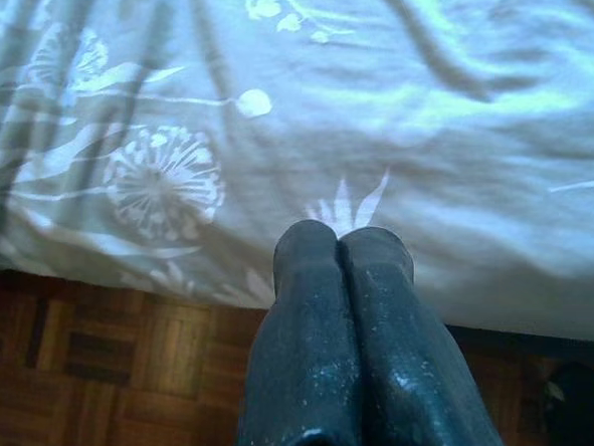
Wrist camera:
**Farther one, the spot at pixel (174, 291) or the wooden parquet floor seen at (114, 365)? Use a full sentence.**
Between the spot at pixel (174, 291) and the wooden parquet floor seen at (114, 365), the object deeper in the scene is the wooden parquet floor seen at (114, 365).

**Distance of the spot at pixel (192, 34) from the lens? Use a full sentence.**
In camera coordinates, the spot at pixel (192, 34) has a depth of 25.7 cm.

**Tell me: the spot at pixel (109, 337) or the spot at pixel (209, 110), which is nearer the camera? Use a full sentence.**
Comparing the spot at pixel (109, 337) and the spot at pixel (209, 110), the smaller distance from the camera belongs to the spot at pixel (209, 110).

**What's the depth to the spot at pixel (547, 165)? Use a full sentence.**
The spot at pixel (547, 165) has a depth from the camera of 21.5 cm.

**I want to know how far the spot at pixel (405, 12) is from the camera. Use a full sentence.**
From the look of it, the spot at pixel (405, 12) is 23.7 cm from the camera.

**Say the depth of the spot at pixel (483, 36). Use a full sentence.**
From the viewpoint of this photo, the spot at pixel (483, 36) is 22.7 cm away.

